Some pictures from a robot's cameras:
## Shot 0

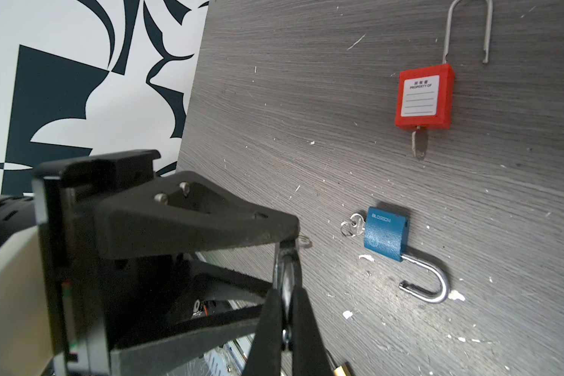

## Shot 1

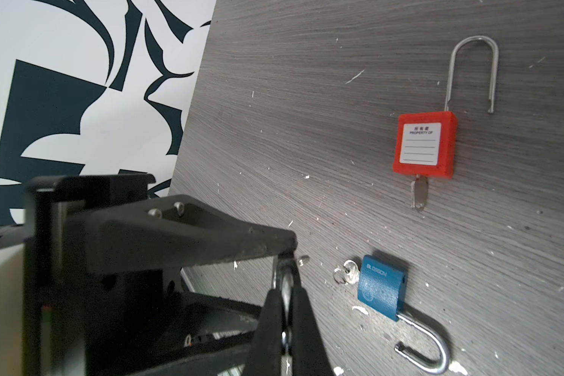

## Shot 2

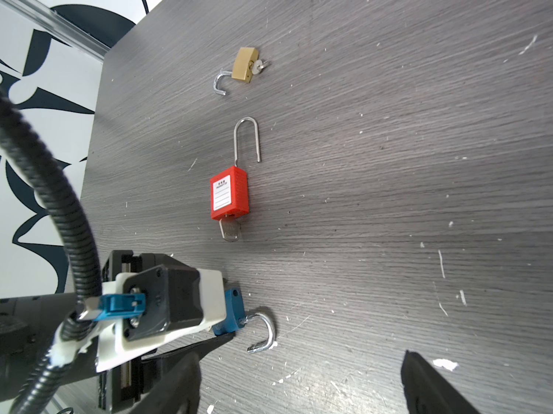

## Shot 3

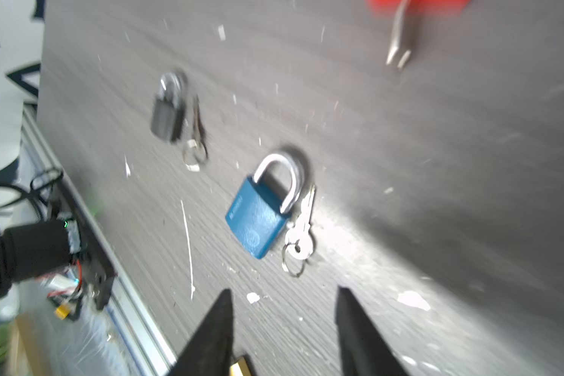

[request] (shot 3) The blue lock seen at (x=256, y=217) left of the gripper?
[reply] yes
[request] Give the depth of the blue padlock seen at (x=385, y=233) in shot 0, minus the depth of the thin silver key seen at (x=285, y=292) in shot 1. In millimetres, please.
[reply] 135
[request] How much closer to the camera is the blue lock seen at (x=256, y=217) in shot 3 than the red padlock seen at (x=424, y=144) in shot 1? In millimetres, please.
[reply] 39
